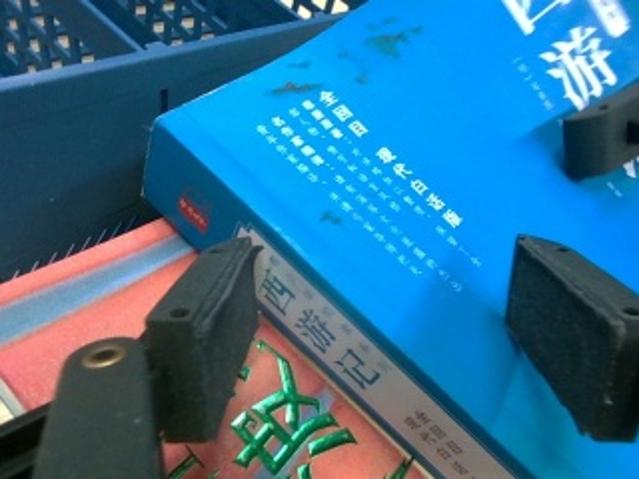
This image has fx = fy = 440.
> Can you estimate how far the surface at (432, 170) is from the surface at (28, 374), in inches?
Somewhere around 4.3 in.
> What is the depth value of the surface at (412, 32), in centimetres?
I'd say 14.7 cm.
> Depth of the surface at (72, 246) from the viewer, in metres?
0.167 m.
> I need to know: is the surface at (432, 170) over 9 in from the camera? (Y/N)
N
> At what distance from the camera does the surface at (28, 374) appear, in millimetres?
Maybe 89 mm.
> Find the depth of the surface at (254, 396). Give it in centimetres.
Its depth is about 10.5 cm.
